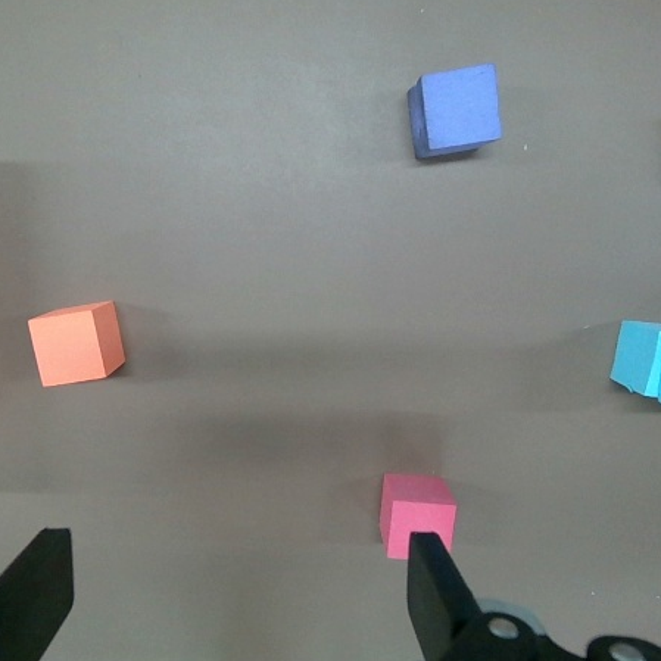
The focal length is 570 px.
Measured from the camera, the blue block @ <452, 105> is eighteen inches away.
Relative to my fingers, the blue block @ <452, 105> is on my right.
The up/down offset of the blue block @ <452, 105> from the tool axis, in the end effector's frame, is eight inches up.
